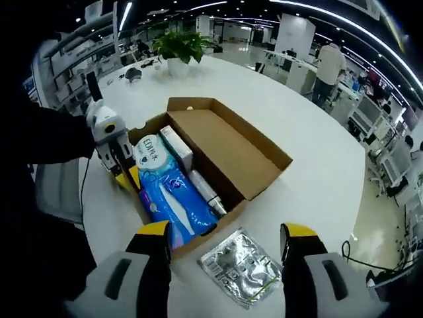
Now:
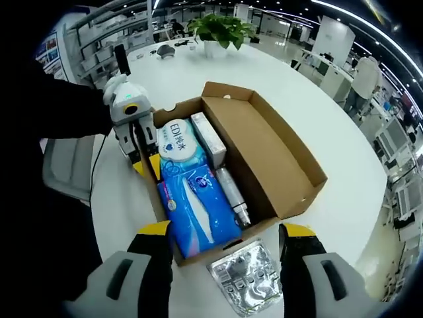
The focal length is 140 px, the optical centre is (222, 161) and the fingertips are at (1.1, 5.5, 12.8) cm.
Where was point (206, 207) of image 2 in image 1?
[182, 204]
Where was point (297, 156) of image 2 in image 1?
[260, 147]
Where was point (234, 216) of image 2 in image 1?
[209, 208]
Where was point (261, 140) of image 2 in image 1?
[223, 140]
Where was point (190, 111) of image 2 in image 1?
[158, 126]
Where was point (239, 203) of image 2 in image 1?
[213, 197]
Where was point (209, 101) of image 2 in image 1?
[173, 115]
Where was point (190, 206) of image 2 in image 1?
[168, 205]
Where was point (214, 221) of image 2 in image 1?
[191, 215]
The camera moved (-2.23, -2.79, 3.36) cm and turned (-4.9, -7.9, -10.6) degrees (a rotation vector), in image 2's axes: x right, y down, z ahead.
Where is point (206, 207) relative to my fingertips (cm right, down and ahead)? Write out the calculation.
Match in image 1: (182, 204)
Lens distortion: small
Corrected for the turn = (182, 204) rotated by (4.9, 7.9, 10.6) degrees = (197, 184)
Disparity in y = 184 - 207 = -23 px
Pixels from centre = 184 - 161 = 23 px
Depth = (focal length · move down - pixels from centre · move ahead) / disparity = (140 · (-2.79) - 23 · 3.36) / (-23) = (-390.6 - 77.28) / (-23) = -467.88 / (-23) = 20.3 cm
Right of the camera ≈ -2.4 cm
Down from the camera ≈ 7.0 cm
From the fingertips = (right, down, depth) - fingertips = (-2.4, 7.0, 20.3) - (1.1, 5.5, 12.8) = (-3.5, 1.5, 7.5) cm
Between the fingers? no
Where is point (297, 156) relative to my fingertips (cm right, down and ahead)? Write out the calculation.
Match in image 1: (260, 147)
Lens distortion: too large to triangulate
Depth by eye ≈ 28.5 cm
Right of the camera ≈ 17.0 cm
Down from the camera ≈ -1.2 cm
From the fingertips = (right, down, depth) - fingertips = (17.0, -1.2, 28.5) - (1.1, 5.5, 12.8) = (15.9, -6.7, 15.7) cm
Between the fingers? no
